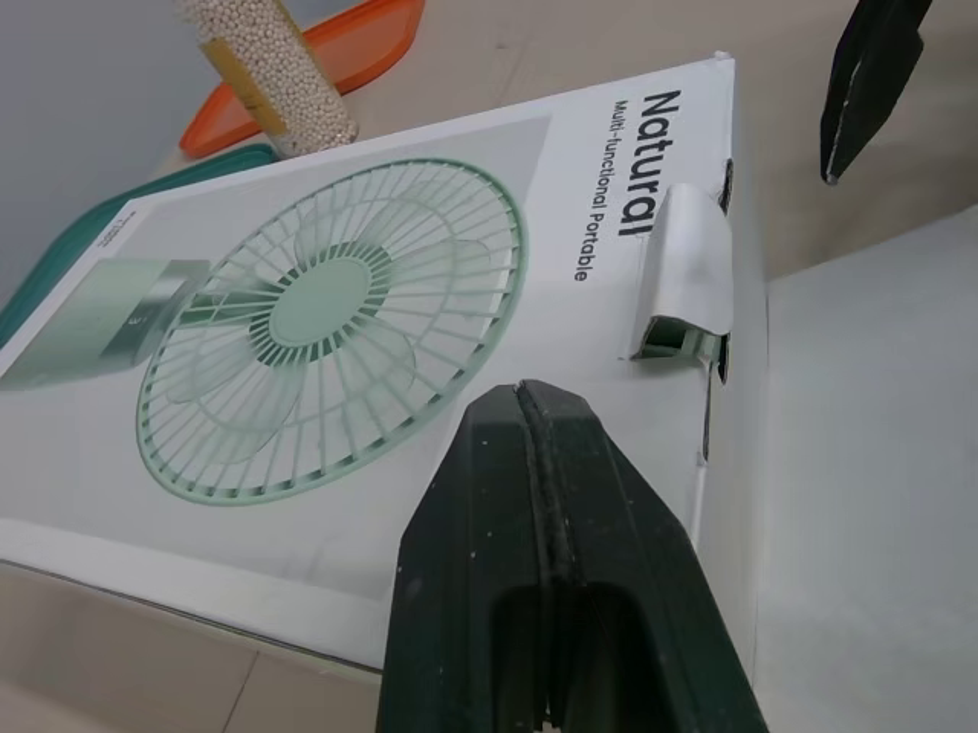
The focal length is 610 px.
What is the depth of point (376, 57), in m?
0.486
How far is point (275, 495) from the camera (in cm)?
12.1
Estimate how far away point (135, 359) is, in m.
0.176
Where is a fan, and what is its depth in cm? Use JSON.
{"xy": [344, 321], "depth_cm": 14.8}
